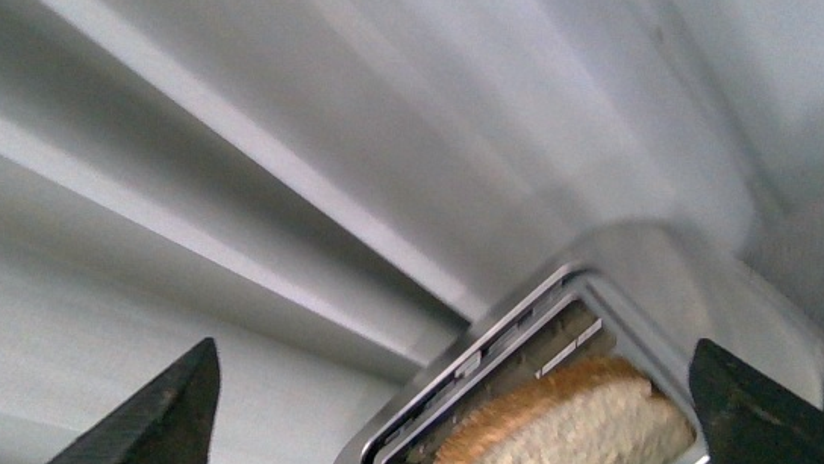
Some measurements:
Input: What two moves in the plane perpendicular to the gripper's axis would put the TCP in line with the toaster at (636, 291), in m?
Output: right by 0.103 meters; down by 0.097 meters
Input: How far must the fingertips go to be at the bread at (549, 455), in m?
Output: about 0.176 meters
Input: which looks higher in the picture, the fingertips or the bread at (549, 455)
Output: the fingertips
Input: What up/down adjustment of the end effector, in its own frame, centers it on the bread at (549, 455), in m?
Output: down by 0.140 meters
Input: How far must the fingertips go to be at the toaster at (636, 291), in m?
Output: about 0.204 meters
